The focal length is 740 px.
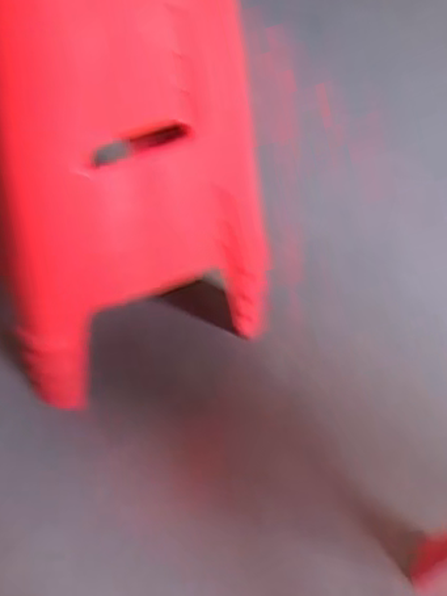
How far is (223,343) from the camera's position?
3.635 feet

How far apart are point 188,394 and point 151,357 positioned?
8.0 centimetres

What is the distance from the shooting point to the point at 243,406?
1121 millimetres

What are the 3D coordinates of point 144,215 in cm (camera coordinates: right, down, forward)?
(-9.3, -9.6, 86.9)

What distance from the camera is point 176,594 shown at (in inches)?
33.26

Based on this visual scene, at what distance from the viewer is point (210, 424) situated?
1.121m

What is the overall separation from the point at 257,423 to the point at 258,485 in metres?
0.224

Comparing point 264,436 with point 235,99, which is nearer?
point 235,99

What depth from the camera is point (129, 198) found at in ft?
2.788

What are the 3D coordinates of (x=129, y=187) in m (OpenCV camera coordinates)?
(-0.107, -0.125, 0.842)

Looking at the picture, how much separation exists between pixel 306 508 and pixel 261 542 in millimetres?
68

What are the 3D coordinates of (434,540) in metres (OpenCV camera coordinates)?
(0.239, 0.274, 0.837)

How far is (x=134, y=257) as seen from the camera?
0.899 m

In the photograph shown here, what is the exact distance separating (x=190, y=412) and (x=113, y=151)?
46.2 centimetres

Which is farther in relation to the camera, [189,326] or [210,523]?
[189,326]

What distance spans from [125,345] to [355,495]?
16.11 inches

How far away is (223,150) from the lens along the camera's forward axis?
87.3 cm

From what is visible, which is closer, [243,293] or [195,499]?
[195,499]

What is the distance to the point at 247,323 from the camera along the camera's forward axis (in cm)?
109.6

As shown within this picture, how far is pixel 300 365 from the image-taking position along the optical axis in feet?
3.660

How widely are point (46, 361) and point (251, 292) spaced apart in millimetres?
296
